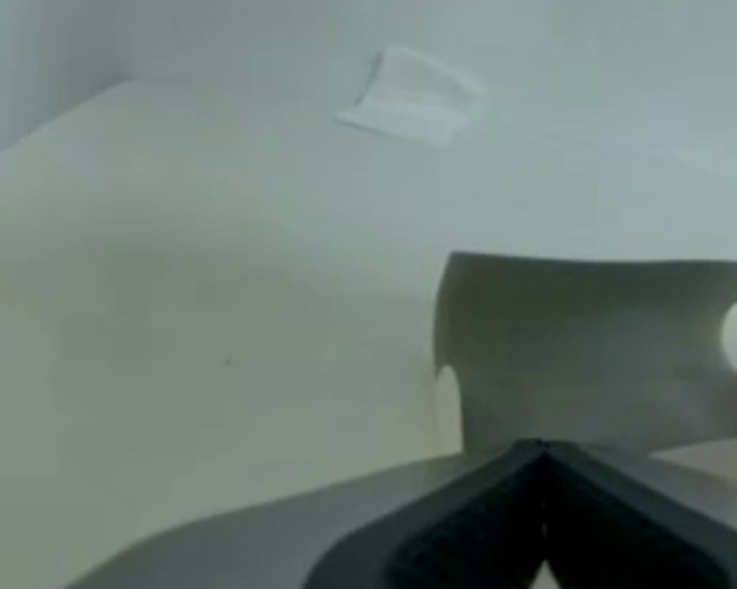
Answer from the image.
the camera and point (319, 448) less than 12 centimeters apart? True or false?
False.
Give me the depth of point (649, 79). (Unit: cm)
34.7
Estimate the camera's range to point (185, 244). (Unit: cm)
23.2
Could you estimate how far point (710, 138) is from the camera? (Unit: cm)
37.2
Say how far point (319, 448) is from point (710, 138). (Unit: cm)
53.6
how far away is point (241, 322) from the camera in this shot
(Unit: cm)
19.2
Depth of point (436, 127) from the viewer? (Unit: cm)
39.4
